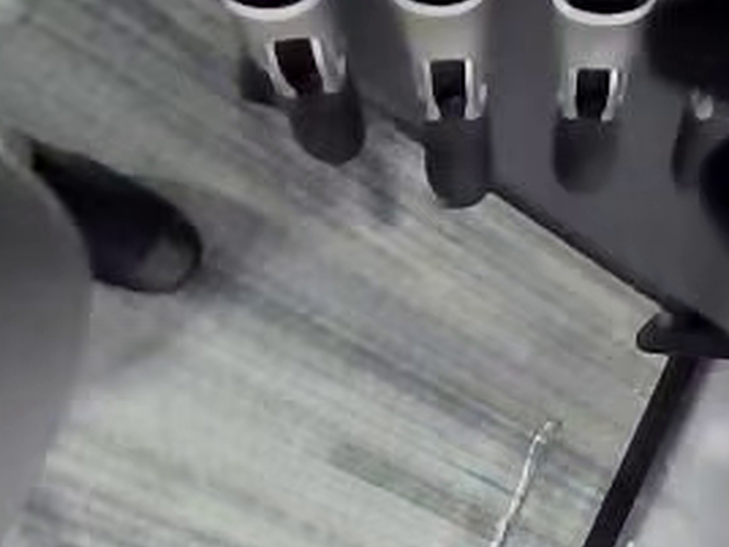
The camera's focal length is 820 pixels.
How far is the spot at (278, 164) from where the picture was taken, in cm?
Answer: Its depth is about 60.9 cm.
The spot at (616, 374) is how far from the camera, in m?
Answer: Somewhere near 0.677 m.
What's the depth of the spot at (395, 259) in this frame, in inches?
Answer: 24.8 in.
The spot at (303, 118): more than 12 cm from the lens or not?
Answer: Yes.
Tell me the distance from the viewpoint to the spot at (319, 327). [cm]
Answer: 61.7 cm.
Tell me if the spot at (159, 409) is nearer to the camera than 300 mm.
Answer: No.
